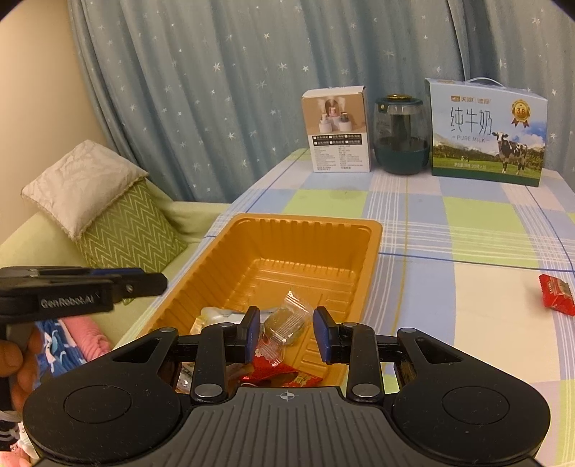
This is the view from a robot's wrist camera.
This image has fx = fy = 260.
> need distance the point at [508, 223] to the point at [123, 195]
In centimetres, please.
The distance is about 118.7 centimetres.
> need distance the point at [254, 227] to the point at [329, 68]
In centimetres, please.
The distance is about 56.7 centimetres.
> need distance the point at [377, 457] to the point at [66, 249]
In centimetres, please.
The distance is about 117.7 centimetres.
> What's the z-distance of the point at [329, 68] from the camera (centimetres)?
The camera is 63.5 centimetres from the point at [329, 68].
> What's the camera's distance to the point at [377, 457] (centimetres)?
Its depth is about 3.6 centimetres.
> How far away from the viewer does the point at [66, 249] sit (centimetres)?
About 80.5 centimetres from the camera.
